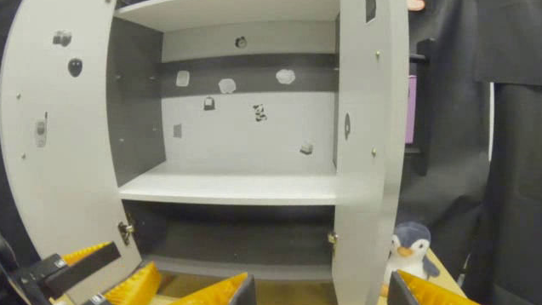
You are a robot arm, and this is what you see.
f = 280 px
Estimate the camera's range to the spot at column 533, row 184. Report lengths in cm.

In this image, the depth of the spot at column 533, row 184 is roughly 57cm.

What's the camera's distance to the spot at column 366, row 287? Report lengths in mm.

The depth of the spot at column 366, row 287 is 266mm.

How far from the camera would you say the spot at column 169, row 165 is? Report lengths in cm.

Seen from the camera, the spot at column 169, row 165 lies at a depth of 76cm.

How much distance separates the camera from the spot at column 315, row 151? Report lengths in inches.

The camera is separated from the spot at column 315, row 151 by 29in.

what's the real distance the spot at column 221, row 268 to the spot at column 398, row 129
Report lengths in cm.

Between the spot at column 221, row 268 and the spot at column 398, row 129, the distance is 60cm.

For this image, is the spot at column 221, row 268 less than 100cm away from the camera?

Yes.

